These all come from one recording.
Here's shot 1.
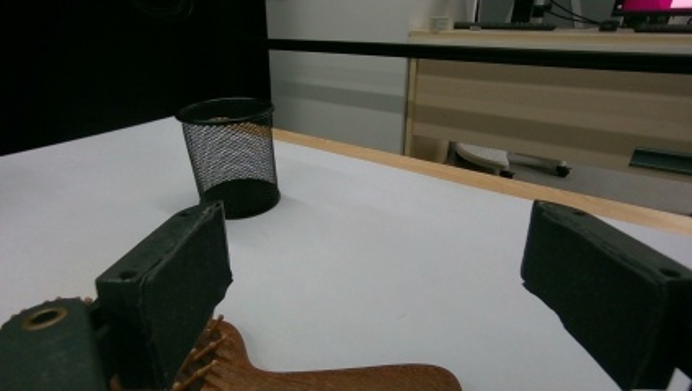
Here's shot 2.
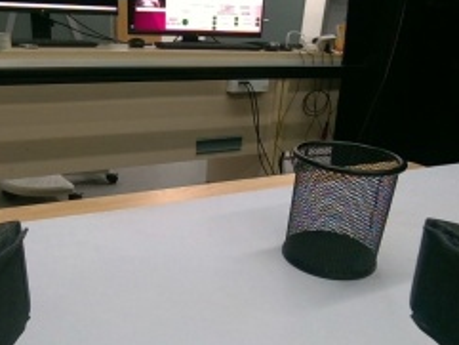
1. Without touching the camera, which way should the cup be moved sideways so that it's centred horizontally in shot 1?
right
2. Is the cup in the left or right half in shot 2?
right
